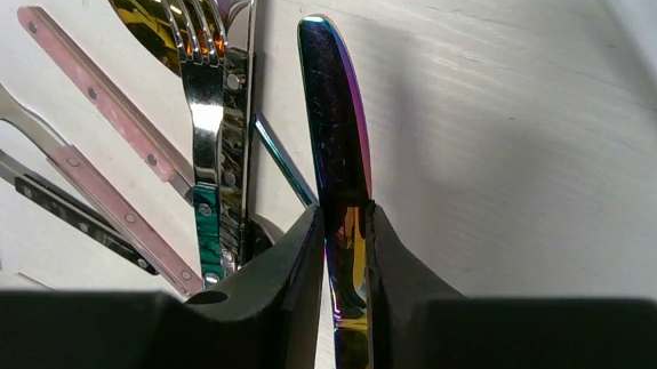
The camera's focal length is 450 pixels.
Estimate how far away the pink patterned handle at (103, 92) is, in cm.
22.5
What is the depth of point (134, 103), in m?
0.23
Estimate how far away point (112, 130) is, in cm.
24.3
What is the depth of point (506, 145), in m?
0.16
